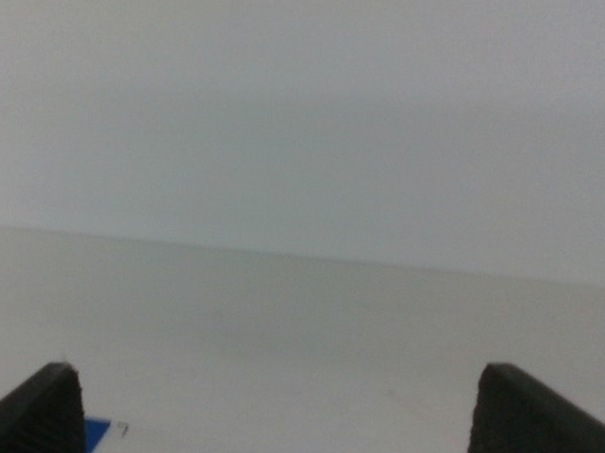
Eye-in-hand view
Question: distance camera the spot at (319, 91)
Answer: 617 mm

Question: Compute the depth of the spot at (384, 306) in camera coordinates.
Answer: 578 mm

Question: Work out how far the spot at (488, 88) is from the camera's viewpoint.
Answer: 596 mm

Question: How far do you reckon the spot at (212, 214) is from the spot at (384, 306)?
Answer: 205 mm

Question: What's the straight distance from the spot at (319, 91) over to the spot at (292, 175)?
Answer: 86 mm

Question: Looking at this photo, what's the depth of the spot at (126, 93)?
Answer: 638 mm

